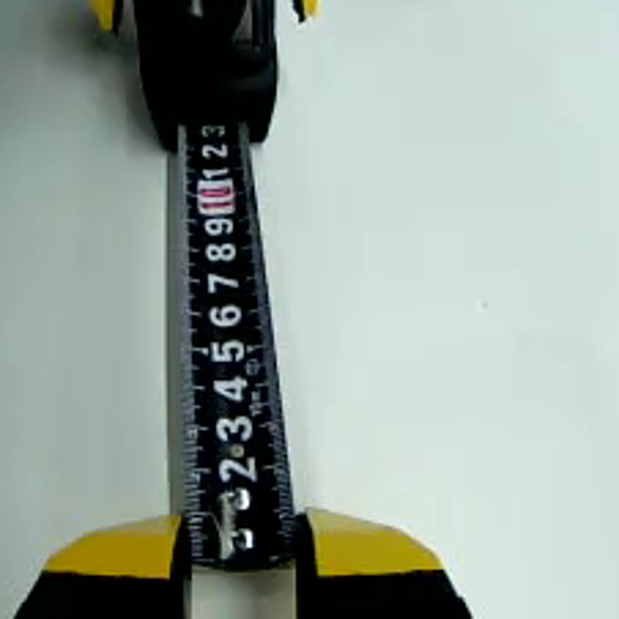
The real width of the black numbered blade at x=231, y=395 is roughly 2.2 centimetres.
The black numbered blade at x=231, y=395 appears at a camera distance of 13.6 centimetres.
